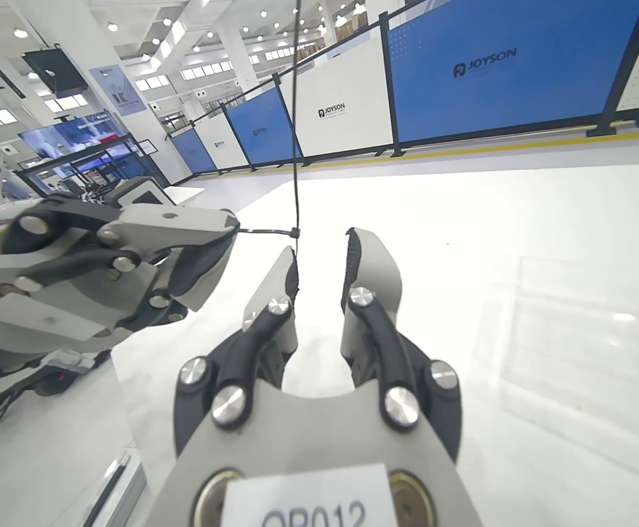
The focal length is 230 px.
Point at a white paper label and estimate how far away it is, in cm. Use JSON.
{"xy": [353, 496], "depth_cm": 4.2}
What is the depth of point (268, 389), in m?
0.07
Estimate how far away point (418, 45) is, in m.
1.75
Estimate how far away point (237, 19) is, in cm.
474.4
